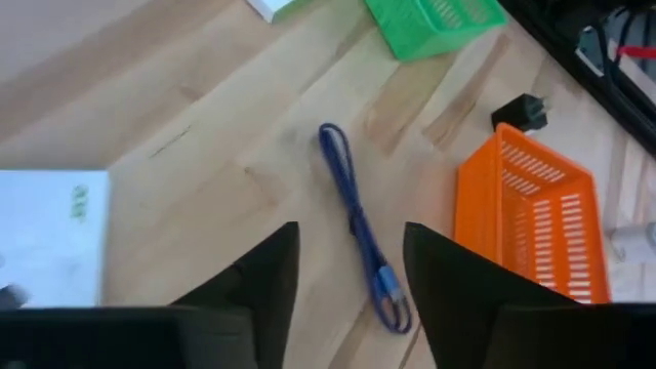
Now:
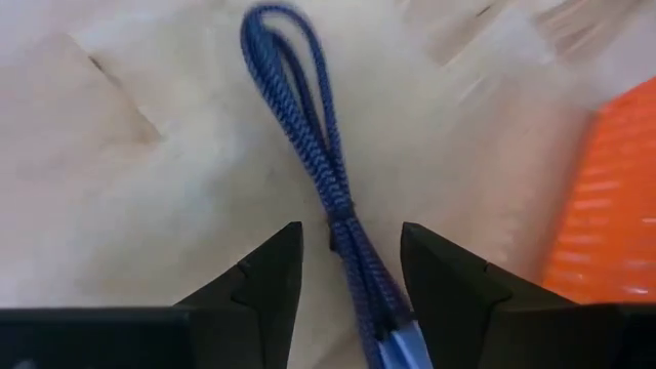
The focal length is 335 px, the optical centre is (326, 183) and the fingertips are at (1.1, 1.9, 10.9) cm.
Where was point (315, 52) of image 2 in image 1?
[345, 144]
